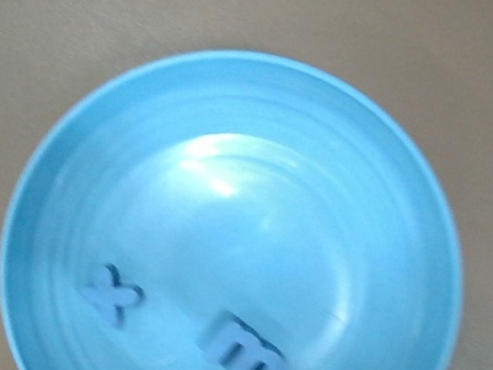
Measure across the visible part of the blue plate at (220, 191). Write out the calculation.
True size ≈ 19.8 cm
Edges: (13, 349), (442, 194)
Size in the image = √((442 − 13)² + (349 − 194)²) = 456 px
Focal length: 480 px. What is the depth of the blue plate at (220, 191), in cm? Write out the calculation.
Depth = focal length × true size / size in the image = 480 × 19.8 / 456 = 20.8 cm
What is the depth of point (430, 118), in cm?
21.7
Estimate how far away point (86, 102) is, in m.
0.20
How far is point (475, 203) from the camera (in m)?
0.22
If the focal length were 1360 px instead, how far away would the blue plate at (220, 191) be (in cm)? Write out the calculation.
Depth = focal length × true size / size in the image = 1360 × 19.8 / 456 = 59.1 cm
